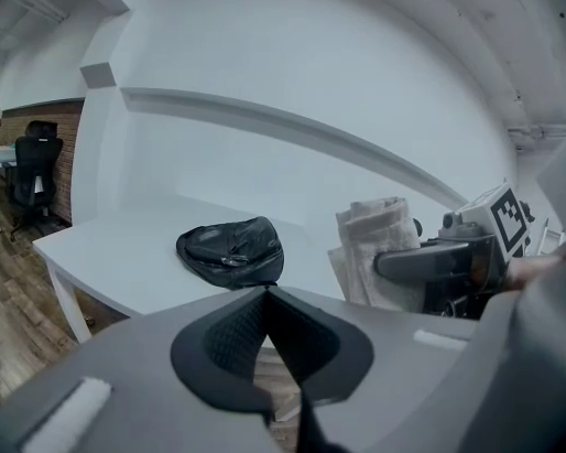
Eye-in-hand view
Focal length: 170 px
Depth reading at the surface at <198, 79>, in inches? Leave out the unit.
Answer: 29.5
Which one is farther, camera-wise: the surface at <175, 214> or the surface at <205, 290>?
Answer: surface at <175, 214>
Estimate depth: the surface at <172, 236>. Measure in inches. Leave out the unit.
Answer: 21.5
